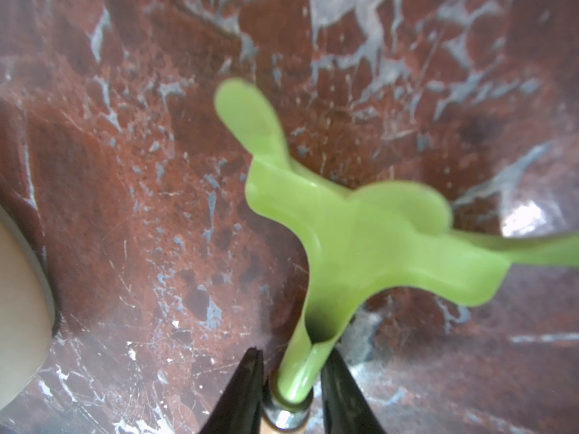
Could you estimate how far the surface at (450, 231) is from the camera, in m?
Estimated at 0.065 metres.
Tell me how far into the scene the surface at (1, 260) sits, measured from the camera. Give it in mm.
It's about 115 millimetres away.
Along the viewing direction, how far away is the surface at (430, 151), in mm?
Approximately 61 millimetres.
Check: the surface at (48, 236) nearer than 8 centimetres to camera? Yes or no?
no
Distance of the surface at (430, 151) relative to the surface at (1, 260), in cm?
My estimate is 18.3 centimetres.
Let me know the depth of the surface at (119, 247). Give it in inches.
About 4.4 inches from the camera.
